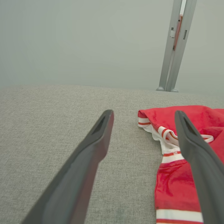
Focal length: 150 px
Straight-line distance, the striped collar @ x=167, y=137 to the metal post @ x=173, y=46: fifty-three centimetres.
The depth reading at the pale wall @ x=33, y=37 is sixty-four centimetres.
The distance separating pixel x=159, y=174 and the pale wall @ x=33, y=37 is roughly sixty-nine centimetres.
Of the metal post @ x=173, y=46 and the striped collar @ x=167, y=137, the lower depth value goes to the striped collar.
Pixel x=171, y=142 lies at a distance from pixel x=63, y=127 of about seventeen centimetres.
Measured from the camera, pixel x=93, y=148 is eight centimetres away.
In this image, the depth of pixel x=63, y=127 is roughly twenty-seven centimetres.
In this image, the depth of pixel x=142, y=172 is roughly nineteen centimetres.
